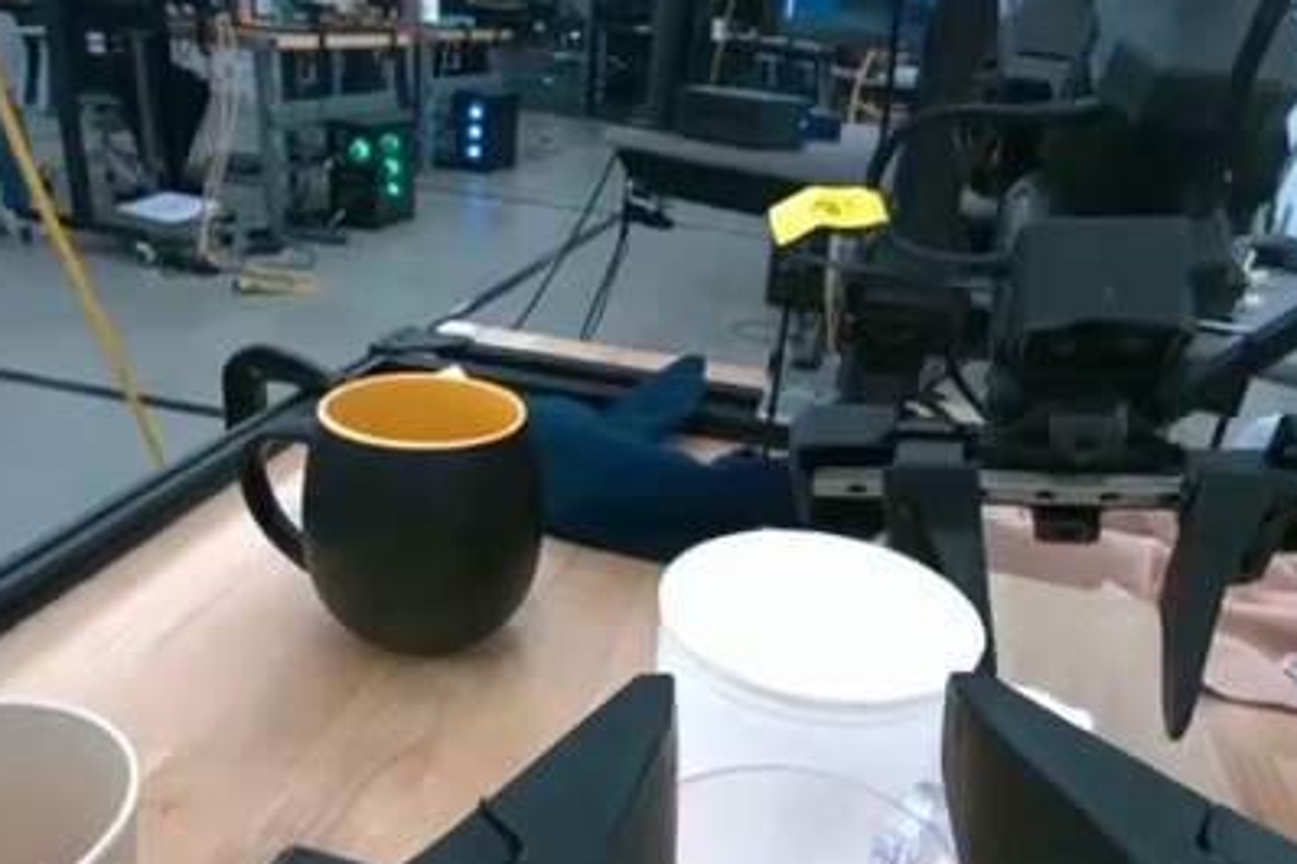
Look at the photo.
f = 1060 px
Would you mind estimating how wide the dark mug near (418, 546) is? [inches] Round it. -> 6 inches
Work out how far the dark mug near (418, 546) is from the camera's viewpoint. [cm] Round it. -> 44 centimetres
